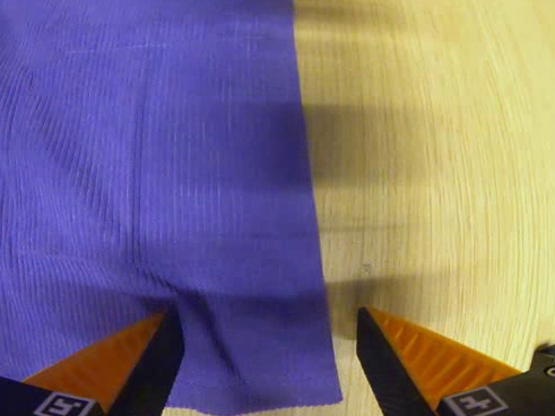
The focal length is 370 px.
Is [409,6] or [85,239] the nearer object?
[85,239]

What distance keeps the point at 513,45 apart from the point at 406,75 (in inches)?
3.94

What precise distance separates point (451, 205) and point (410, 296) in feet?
0.175

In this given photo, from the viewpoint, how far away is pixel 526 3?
0.190 metres

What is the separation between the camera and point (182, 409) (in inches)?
5.71

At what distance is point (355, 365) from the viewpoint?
0.152 meters

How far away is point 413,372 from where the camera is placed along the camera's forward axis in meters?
0.101

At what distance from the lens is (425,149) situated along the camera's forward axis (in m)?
0.166

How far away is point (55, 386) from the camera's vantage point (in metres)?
0.084

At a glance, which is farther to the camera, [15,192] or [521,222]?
[521,222]

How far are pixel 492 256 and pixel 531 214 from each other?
0.039 m

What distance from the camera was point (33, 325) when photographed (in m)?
0.136

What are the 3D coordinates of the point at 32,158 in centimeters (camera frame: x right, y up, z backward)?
(-11.4, 2.3, -14.1)

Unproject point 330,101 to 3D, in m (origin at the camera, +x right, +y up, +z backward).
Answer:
(0.026, 0.057, -0.164)

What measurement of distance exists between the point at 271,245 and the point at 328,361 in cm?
6.6

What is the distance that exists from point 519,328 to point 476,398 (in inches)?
4.72

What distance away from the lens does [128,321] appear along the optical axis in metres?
0.143

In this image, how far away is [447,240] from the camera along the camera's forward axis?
0.531 feet

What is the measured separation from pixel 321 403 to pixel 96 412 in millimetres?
111

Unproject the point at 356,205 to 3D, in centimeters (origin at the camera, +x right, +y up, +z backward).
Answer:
(3.5, 0.1, -16.0)
